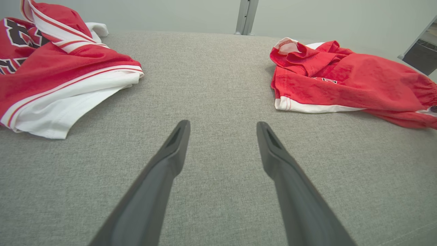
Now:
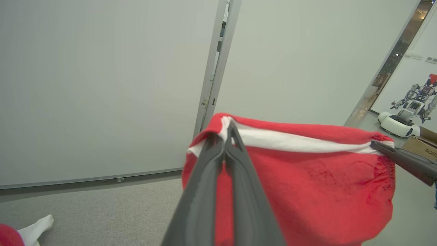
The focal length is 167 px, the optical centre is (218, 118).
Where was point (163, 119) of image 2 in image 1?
out of view
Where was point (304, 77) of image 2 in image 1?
out of view
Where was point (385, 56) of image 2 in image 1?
out of view
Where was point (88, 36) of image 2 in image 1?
out of view
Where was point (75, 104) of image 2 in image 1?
out of view
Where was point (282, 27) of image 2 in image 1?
out of view
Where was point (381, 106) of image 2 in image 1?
out of view
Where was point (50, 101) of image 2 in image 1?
out of view
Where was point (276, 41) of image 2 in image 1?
out of view
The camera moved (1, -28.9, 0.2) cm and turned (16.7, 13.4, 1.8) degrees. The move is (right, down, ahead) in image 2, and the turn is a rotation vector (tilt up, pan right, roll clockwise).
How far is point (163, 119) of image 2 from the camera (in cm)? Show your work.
In image 1: out of view, so can't triangulate
Depth by eye ≈ 72.8 cm
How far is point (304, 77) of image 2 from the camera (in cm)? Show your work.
In image 1: out of view, so can't triangulate
Depth by eye ≈ 86.0 cm
